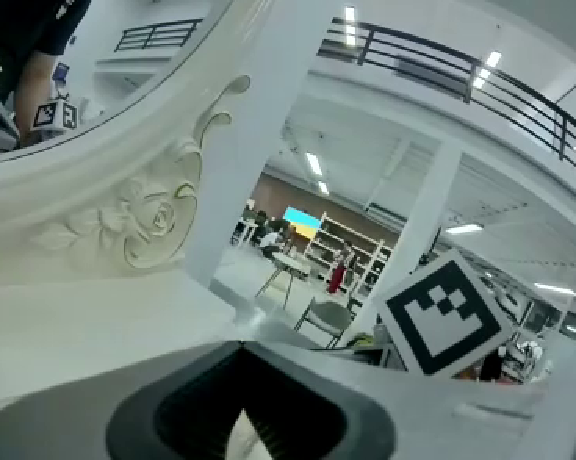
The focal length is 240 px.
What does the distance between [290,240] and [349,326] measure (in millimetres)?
2496

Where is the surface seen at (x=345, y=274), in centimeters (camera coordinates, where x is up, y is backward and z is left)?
(-83.5, -448.2, -108.3)

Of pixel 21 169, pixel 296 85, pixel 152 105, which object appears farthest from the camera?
pixel 296 85

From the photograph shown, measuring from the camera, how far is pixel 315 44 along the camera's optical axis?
58.2 centimetres

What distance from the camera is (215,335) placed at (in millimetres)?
271

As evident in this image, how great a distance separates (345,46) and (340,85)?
0.749 meters

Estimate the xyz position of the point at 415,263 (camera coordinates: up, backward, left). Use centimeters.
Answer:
(-30.7, -212.0, -117.6)

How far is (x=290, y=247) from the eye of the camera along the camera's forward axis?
15.208 feet

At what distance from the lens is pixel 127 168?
0.191m

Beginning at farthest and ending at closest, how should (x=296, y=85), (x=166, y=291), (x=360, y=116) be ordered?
(x=360, y=116)
(x=296, y=85)
(x=166, y=291)

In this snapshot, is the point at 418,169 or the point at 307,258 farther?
the point at 307,258

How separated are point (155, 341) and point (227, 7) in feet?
1.336

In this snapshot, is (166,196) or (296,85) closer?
(166,196)

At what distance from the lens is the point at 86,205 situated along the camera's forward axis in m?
0.172

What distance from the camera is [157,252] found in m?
0.293

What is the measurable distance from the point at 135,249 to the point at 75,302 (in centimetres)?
9.8

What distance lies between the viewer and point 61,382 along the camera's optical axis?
0.098 meters

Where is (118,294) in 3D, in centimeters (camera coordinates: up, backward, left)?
(-7.9, -22.7, 19.6)

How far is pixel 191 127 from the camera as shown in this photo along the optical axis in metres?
0.253

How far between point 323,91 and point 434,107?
113.3 centimetres

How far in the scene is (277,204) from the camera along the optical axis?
186.87 inches

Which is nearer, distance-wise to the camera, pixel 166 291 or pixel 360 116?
pixel 166 291

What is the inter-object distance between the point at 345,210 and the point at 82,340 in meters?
4.634
